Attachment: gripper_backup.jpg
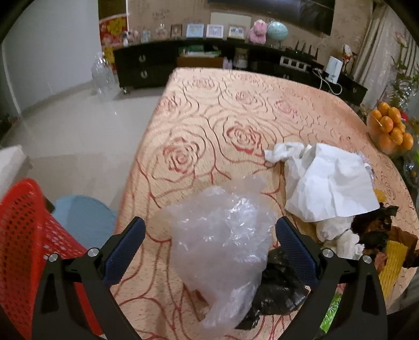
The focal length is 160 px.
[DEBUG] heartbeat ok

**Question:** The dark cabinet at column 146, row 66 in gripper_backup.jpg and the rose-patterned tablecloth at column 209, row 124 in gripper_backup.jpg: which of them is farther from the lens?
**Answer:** dark cabinet

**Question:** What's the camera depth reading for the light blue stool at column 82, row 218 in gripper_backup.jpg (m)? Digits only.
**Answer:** 0.253

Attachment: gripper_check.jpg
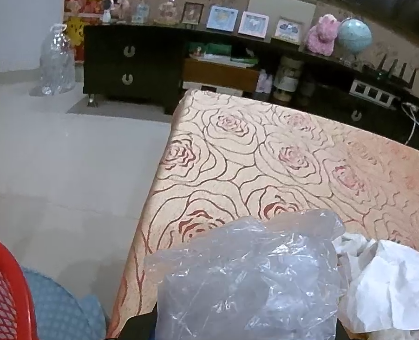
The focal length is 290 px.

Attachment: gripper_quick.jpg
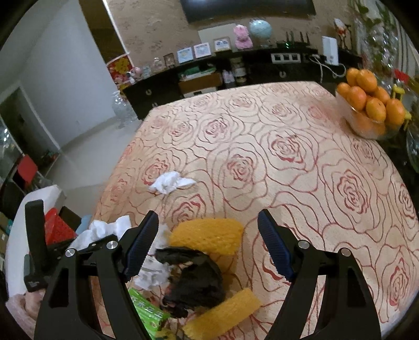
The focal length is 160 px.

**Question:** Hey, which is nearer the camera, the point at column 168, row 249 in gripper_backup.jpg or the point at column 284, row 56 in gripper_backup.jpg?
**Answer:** point at column 168, row 249 in gripper_backup.jpg

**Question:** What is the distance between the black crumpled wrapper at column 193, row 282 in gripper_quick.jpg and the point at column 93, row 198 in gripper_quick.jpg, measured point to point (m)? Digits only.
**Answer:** 1.254

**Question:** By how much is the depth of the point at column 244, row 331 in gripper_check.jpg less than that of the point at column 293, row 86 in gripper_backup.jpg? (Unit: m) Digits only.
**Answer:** 0.385

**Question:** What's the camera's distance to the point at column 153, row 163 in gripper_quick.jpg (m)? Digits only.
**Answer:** 0.343

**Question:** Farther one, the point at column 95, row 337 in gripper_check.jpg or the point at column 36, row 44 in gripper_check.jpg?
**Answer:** point at column 36, row 44 in gripper_check.jpg

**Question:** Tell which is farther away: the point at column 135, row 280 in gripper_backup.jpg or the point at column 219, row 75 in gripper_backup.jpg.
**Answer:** point at column 219, row 75 in gripper_backup.jpg

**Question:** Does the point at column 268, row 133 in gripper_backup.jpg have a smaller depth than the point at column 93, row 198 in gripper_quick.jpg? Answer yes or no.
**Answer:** yes

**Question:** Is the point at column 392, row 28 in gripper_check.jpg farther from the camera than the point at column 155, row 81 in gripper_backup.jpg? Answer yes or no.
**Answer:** yes

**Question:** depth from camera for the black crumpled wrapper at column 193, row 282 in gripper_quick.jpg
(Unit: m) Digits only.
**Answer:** 0.122

